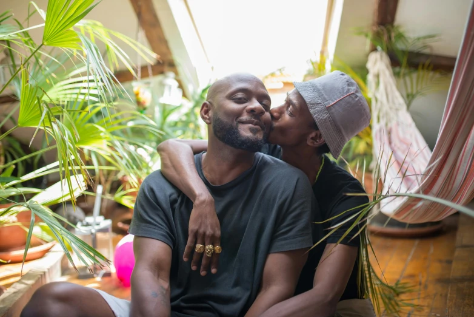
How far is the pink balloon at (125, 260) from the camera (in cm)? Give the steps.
Opposite edges: (127, 234), (126, 287)
Actual span ≈ 26.7 cm
Span in pixels = sqrt((127 - 126)^2 + (287 - 234)^2) = 53 px
Focal length ≈ 470 px
Distance = focal length * actual span / span in pixels = 470 * 26.7 / 53 = 236.8 cm
